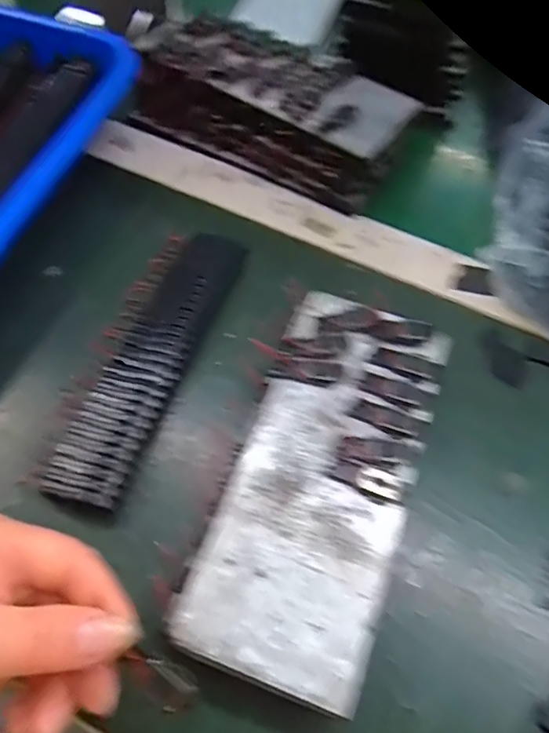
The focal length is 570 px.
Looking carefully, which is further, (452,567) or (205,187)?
(205,187)

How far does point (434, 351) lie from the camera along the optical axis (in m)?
0.309

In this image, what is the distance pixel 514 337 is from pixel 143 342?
0.225 m

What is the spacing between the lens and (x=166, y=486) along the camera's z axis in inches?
12.10

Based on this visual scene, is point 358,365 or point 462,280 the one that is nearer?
point 358,365

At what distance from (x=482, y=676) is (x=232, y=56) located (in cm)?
41.7

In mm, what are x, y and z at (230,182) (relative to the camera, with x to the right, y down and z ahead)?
(-32, -134, 413)

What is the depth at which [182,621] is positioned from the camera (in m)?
0.241

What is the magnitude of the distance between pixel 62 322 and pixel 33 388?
0.148ft

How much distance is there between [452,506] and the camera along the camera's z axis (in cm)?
29.7

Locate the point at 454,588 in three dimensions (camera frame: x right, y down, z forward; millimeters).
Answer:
(89, 109, 279)

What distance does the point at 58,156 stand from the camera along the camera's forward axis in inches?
13.93

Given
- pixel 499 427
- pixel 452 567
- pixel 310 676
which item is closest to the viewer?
pixel 310 676

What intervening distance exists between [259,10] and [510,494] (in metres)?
0.469

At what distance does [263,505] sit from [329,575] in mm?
43

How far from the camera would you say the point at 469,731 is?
0.250 metres

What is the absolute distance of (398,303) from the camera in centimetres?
34.4

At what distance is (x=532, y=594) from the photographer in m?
0.278

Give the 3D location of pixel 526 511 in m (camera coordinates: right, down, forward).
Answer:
(0.133, 0.076, 0.298)

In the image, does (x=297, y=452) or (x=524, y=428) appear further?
(x=524, y=428)

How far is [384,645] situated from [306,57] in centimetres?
38.8

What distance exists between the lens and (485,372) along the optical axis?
1.095 feet

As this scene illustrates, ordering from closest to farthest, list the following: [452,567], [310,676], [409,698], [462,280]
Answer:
[310,676] < [409,698] < [452,567] < [462,280]
